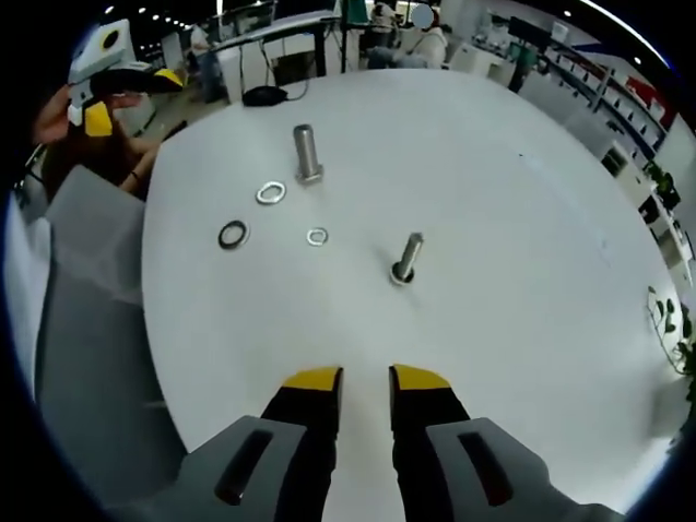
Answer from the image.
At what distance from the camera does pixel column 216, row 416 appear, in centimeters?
13.2 cm
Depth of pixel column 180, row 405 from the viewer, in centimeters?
13.3 cm
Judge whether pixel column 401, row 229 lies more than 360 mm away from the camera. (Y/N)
N
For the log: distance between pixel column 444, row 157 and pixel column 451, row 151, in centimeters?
2.7 cm
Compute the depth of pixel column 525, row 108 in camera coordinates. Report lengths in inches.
18.2 in
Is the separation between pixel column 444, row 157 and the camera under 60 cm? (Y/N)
Y
